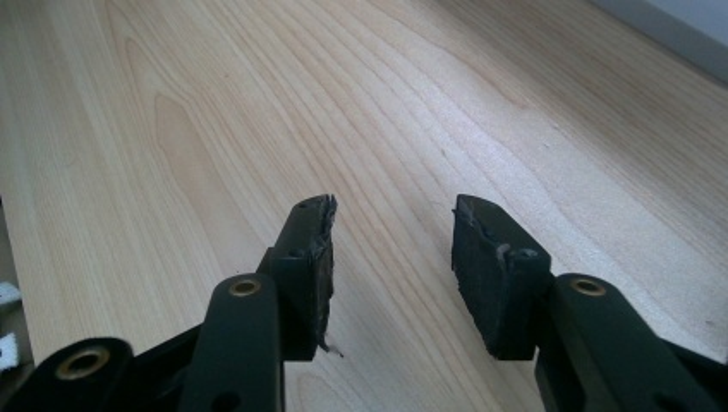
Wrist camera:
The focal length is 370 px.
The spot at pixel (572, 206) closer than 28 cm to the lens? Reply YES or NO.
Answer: YES.
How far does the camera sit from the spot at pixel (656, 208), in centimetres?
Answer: About 11.8 cm.
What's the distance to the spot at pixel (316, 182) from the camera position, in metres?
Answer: About 0.162 m.
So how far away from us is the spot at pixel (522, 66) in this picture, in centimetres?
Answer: About 14.5 cm.
